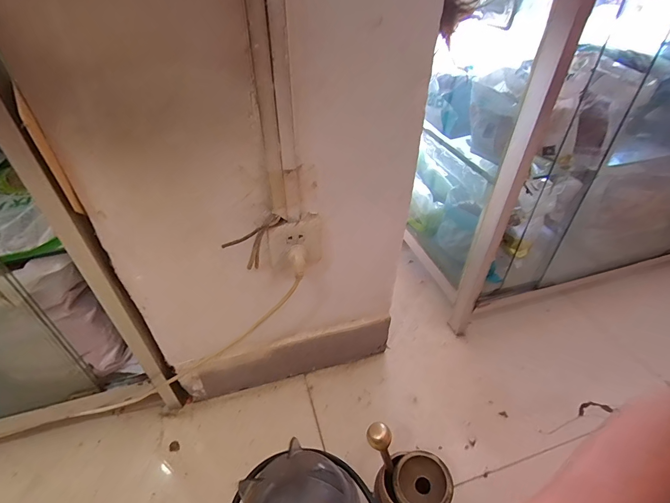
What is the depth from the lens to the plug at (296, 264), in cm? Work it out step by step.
Edge pixels: (299, 244), (299, 281)
Physical size across the line of sight ≈ 6.1 cm
Size in the image = 281 − 244 = 37 px
Focal length ≈ 350 px
Depth = focal length × physical size / size in the image = 350 × 6.1 / 37 = 57.7 cm
